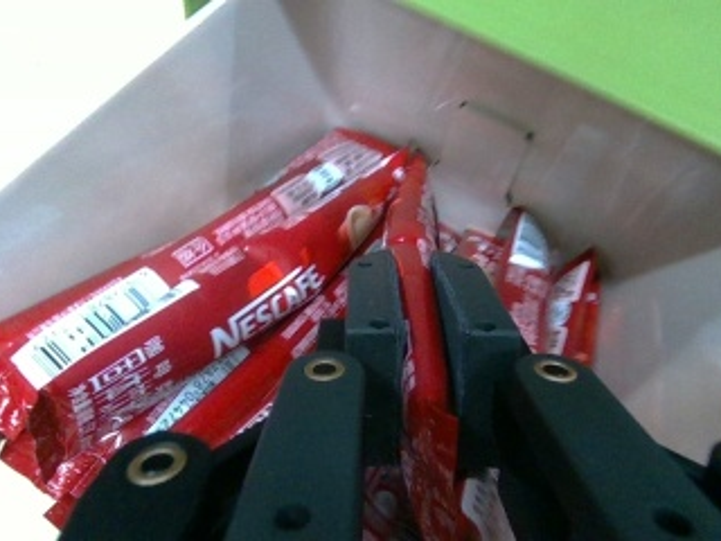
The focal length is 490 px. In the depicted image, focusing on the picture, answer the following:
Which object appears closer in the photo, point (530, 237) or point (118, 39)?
point (530, 237)

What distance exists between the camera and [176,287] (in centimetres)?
11.6

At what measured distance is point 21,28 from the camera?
28.2 cm

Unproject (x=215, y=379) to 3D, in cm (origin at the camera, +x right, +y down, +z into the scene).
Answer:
(-3.5, 2.6, 11.7)

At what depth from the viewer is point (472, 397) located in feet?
0.243

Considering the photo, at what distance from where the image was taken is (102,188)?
115mm

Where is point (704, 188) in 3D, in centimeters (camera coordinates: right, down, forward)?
(8.5, -2.0, 11.9)

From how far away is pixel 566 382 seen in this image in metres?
0.067

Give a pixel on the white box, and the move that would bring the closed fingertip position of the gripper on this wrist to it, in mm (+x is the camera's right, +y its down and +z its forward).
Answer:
[165,136], offset (-59, -43, 12)

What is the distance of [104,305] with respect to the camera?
0.110 meters

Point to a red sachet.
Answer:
(415, 240)

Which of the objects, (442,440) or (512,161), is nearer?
(442,440)

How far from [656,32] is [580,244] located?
80 mm

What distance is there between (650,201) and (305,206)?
0.099 metres

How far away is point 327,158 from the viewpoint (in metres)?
0.171

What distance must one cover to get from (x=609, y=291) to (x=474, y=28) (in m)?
0.112

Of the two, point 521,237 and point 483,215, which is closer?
point 521,237

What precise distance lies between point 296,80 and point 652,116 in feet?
0.359

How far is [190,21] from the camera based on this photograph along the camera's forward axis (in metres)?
0.116
